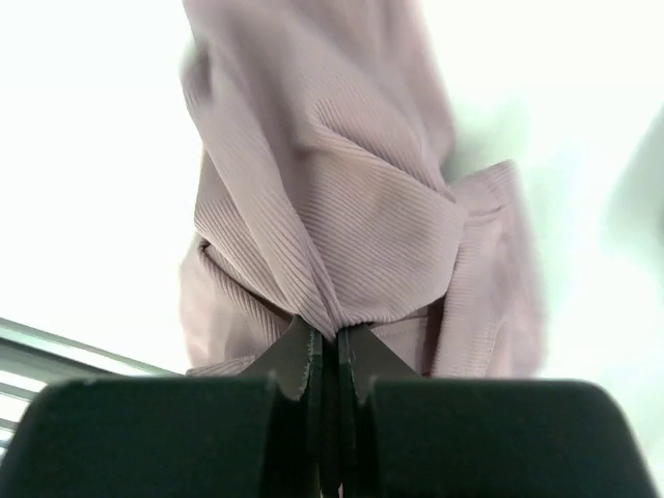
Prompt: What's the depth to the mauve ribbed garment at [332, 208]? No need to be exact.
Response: ~16 centimeters.

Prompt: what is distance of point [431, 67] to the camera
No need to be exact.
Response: ~22 centimeters.

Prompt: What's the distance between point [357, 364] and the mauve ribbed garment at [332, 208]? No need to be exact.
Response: ~9 centimeters.

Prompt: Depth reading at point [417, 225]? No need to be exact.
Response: ~17 centimeters.

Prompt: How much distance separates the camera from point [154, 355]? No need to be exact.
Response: ~27 centimeters.

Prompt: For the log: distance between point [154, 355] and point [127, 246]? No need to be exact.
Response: ~8 centimeters.

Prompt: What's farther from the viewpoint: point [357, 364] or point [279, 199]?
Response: Point [279, 199].

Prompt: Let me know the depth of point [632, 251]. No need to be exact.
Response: ~25 centimeters.

